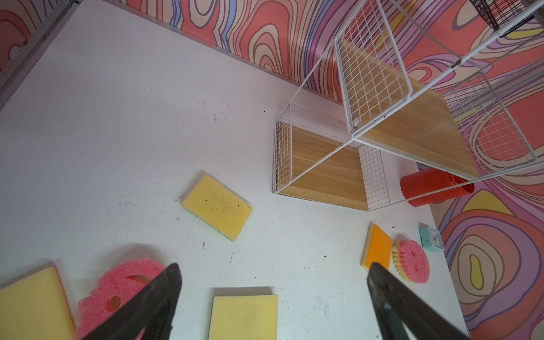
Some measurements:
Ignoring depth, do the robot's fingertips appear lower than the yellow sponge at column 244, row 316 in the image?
Nope.

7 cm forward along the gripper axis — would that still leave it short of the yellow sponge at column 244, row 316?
Yep

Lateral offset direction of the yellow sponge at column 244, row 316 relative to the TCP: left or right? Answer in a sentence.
In the photo, the yellow sponge at column 244, row 316 is found to the left of the gripper.

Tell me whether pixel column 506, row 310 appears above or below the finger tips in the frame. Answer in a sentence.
Pixel column 506, row 310 appears below the finger tips in the frame.

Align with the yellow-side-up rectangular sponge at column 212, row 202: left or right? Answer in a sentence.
To bring the tool in line with the yellow-side-up rectangular sponge at column 212, row 202, nudge it left.

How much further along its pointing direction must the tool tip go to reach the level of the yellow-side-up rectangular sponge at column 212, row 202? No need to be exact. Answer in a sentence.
For the fingertips to be even with the yellow-side-up rectangular sponge at column 212, row 202, the arm must advance 23 cm.

